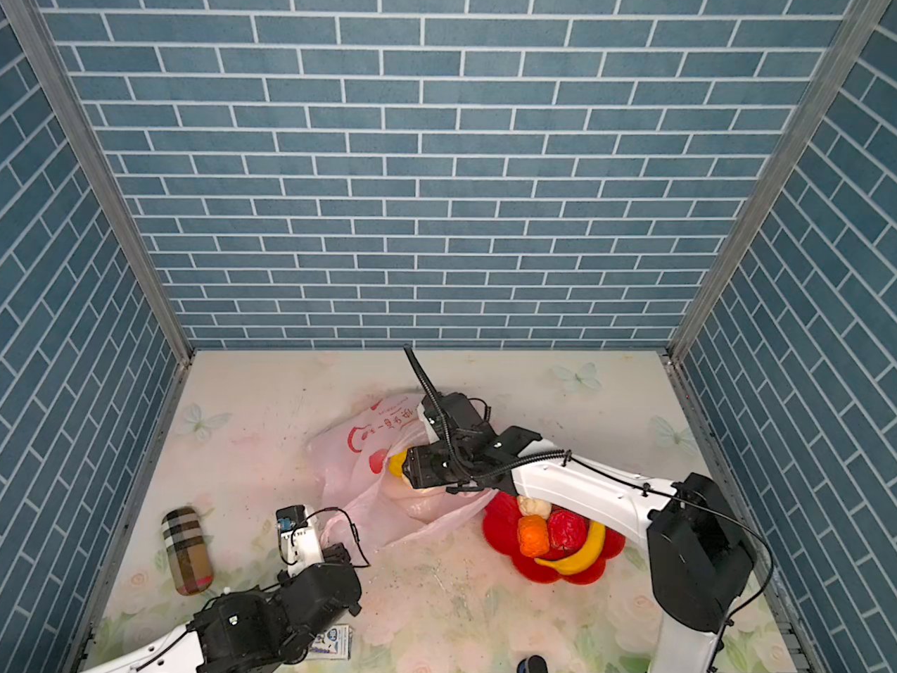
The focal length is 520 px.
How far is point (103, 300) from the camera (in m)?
0.952
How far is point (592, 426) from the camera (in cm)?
110.4
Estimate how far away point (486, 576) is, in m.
0.895
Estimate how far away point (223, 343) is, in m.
1.262
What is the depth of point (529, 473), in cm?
60.9
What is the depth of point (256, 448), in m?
1.063
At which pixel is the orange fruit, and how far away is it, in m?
(532, 528), 0.889 m
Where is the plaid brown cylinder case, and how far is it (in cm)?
(191, 560), 87.5 cm
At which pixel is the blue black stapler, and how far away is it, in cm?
(532, 665), 75.7 cm
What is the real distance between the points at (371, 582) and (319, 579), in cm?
34.9
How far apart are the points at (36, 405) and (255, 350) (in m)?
0.542
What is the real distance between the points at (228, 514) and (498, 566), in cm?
50.1
